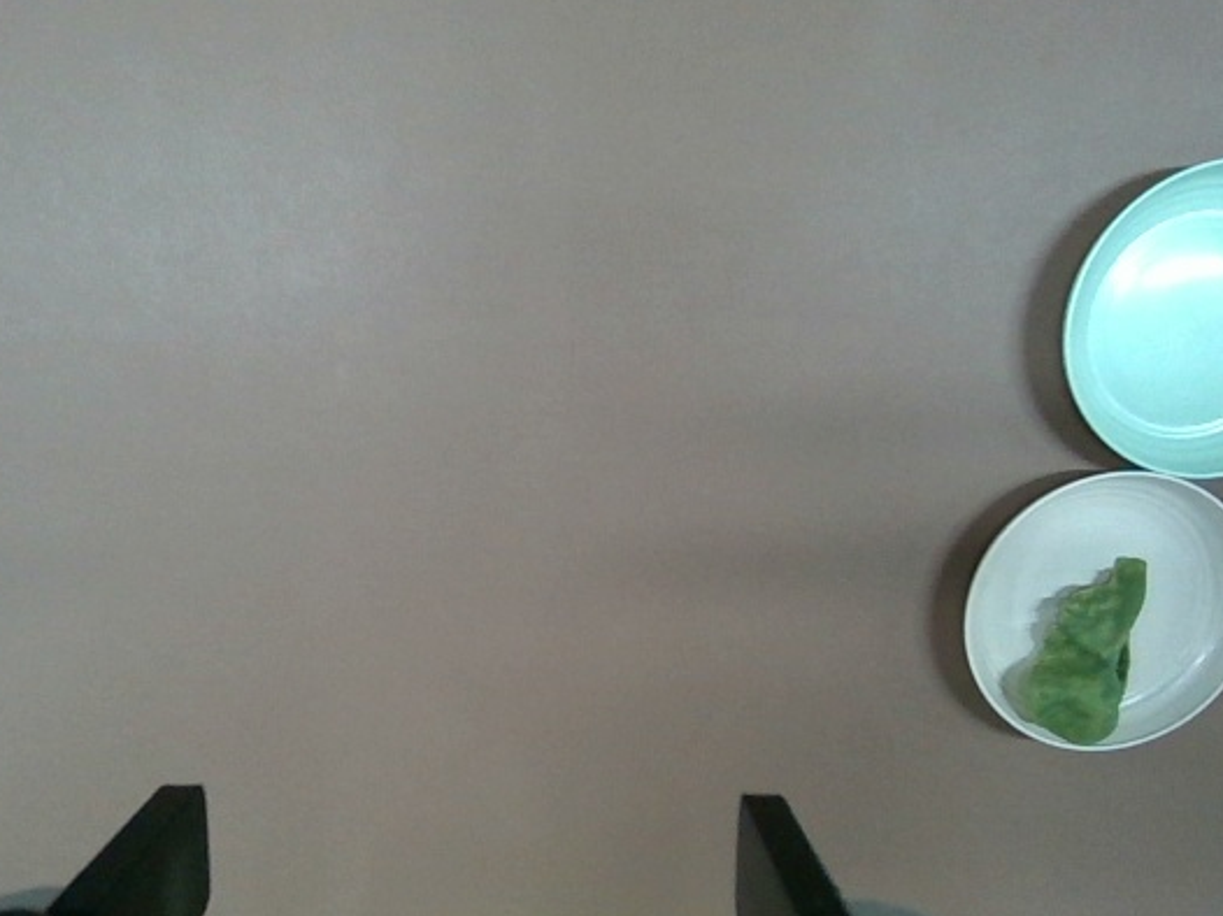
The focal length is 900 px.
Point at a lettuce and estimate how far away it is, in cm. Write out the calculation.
Position in the image: (1086, 654)
Edges: (1055, 733), (1095, 575)
Apparent size = √((1095 − 1055)² + (733 − 575)²) = 163 px
True size ≈ 11.1 cm
Depth = focal length × true size / apparent size = 900 × 11.1 / 163 = 61.3 cm
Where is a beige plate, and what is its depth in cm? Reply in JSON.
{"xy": [1203, 542], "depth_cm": 60.0}
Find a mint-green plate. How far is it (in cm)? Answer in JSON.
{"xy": [1175, 315], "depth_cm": 57.5}
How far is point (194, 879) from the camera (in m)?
0.148
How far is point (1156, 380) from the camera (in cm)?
58.3
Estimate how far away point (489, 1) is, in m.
0.546
